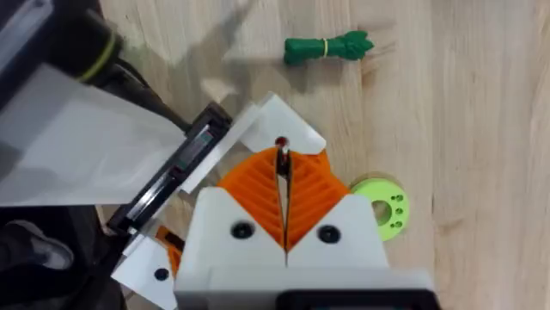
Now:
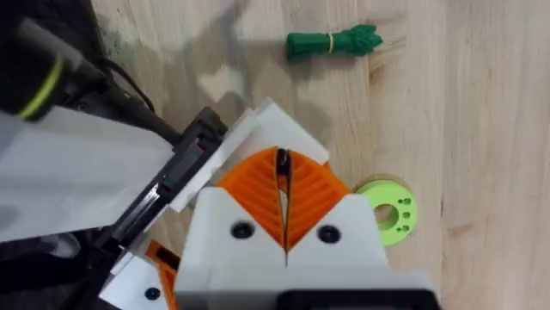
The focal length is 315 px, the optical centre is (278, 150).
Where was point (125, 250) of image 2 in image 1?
[135, 233]
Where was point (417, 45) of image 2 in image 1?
[405, 50]
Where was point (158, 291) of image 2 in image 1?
[167, 272]
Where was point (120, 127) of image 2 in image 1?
[141, 111]
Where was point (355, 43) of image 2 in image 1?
[348, 48]
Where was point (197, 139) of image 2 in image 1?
[206, 126]
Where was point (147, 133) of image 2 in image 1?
[162, 119]
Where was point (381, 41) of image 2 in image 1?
[372, 46]
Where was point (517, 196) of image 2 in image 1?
[504, 193]
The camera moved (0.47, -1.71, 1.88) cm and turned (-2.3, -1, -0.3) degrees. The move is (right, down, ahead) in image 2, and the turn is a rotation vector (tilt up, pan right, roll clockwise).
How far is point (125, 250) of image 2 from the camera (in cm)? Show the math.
In image 1: (135, 233)
Lens distortion: small
Without the rotation = (135, 233) rotated by (2.3, 1, 0.3) degrees = (143, 218)
Parallax in y = 218 - 250 = -32 px
Pixels from centre = 218 - 150 = 68 px
Depth = (focal length * move down - pixels from centre * move ahead) / parallax = (315 * (-1.71) - 68 * 1.88) / (-32) = (-538.65 - 127.84) / (-32) = -666.49 / (-32) = 20.8 cm
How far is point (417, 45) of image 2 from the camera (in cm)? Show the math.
In image 1: (405, 50)
Lens distortion: small
Without the rotation = (405, 50) rotated by (2.3, 1, 0.3) degrees = (414, 36)
Parallax in y = 36 - 45 = -9 px, too small to triangulate
Depth ≈ 35.8 cm
